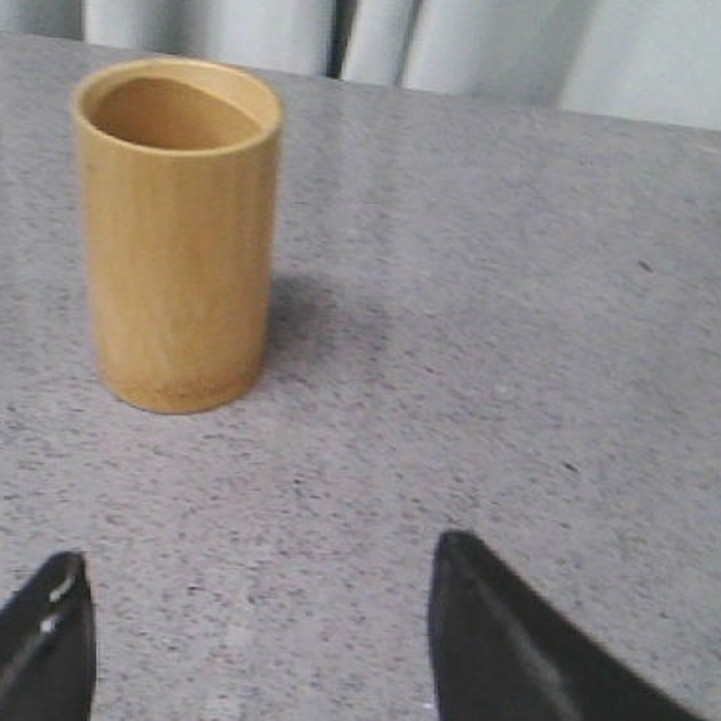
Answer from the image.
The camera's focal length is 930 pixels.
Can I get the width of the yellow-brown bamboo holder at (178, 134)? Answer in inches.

2.9

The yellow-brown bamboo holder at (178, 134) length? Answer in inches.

5.8

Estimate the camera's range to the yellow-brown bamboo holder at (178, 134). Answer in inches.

15.6

